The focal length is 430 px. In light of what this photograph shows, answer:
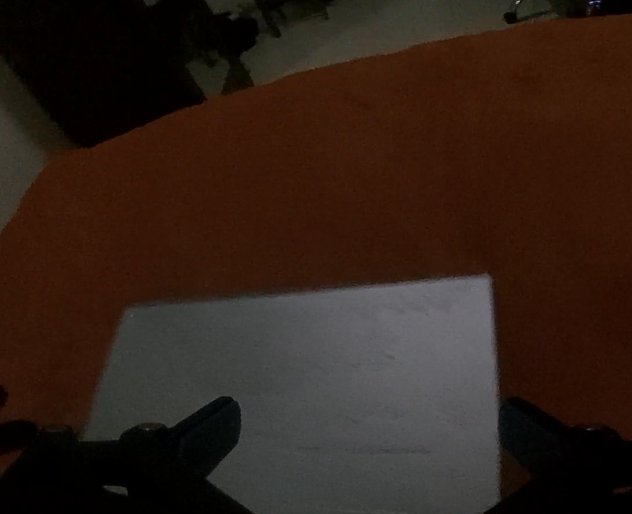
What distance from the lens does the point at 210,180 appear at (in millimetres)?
747

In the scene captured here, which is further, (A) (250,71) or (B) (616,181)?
(A) (250,71)

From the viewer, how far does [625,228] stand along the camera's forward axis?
15.10 inches

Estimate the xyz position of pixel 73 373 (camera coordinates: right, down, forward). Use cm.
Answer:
(-39.6, 17.3, 60.4)

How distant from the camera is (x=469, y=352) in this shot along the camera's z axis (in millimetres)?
274

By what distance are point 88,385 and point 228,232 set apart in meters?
0.317

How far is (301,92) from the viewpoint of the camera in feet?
2.668

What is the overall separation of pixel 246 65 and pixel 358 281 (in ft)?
6.857

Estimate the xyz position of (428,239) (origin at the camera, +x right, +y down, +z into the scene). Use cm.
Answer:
(12.6, -2.0, 48.2)

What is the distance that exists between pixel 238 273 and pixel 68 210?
0.667 m

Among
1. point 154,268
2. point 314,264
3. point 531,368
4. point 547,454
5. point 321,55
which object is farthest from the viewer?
point 321,55

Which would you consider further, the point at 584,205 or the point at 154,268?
the point at 154,268

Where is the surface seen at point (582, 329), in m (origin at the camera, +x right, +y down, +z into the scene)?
(0.247, 0.064, 0.347)

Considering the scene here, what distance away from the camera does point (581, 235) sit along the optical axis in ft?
1.320

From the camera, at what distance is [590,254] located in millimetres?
386

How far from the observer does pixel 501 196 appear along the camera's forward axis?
476 mm

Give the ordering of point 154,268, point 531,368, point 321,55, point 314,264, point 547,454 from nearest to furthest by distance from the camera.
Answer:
point 547,454 < point 531,368 < point 314,264 < point 154,268 < point 321,55

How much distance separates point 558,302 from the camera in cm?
37.3

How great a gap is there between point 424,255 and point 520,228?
4.44 inches

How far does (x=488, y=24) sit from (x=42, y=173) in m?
1.823

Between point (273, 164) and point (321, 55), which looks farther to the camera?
point (321, 55)

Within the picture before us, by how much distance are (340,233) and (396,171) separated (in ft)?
0.392

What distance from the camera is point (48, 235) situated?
0.939 m
